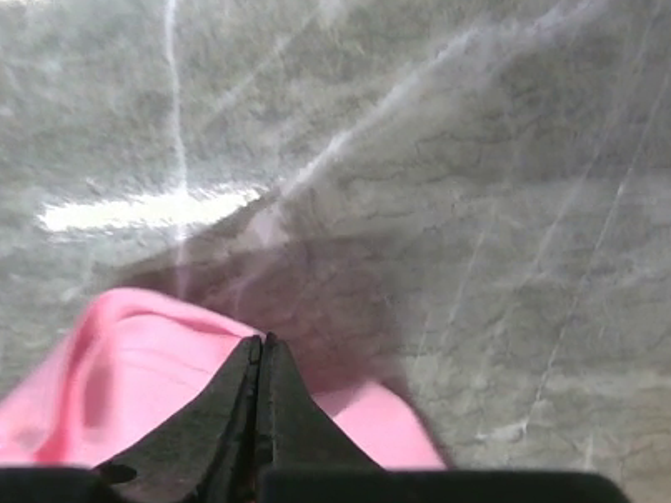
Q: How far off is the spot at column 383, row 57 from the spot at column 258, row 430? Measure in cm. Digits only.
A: 11.0
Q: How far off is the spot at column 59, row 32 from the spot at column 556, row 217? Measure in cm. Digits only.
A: 14.6
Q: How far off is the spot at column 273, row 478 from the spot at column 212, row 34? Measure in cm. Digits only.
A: 15.8
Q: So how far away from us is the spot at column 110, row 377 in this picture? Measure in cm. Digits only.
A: 22.1
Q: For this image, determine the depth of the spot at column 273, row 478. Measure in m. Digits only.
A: 0.034
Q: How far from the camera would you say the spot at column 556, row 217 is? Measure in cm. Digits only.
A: 18.3
